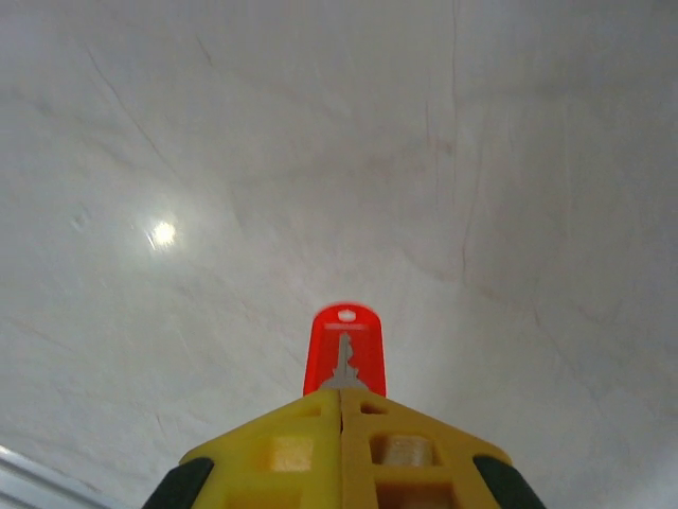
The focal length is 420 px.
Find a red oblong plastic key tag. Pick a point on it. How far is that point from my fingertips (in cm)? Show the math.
Where the fingertips would meet: at (340, 413), depth: about 9.3 cm
Red oblong plastic key tag: at (323, 366), depth: about 10.8 cm
Forward = object depth - fingertip depth = 10.8 - 9.3 = 1.5 cm
Right of the fingertips: about -0.4 cm
Down from the fingertips: about -0.6 cm
Straight-line distance = sqrt(forward^2 + right^2 + down^2) = sqrt(1.5^2 + (-0.4)^2 + (-0.6)^2) = 1.7 cm
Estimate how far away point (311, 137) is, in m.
0.162
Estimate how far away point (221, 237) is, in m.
0.181
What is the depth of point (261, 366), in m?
0.207
